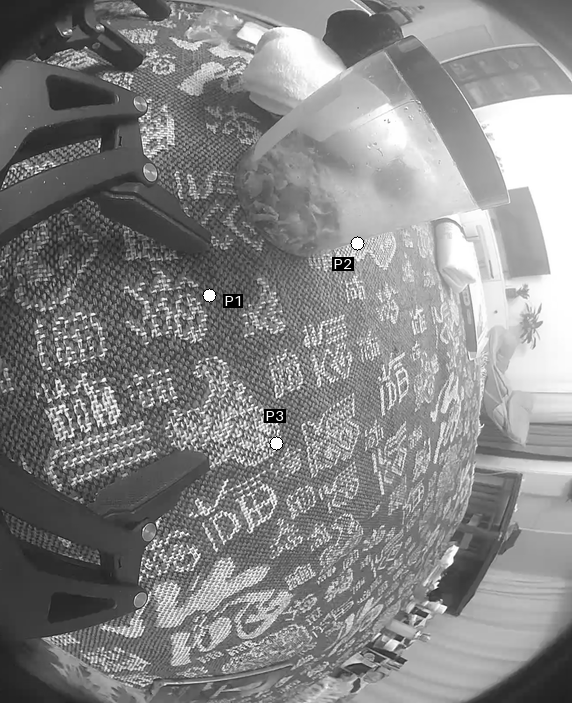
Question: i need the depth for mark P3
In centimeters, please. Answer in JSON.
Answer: {"estimate_cm": 13.8}

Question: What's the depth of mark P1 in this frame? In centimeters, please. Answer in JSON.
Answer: {"estimate_cm": 11.8}

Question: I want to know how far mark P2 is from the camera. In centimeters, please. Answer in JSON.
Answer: {"estimate_cm": 18.5}

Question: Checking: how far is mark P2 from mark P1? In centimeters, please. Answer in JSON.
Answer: {"estimate_cm": 12.3}

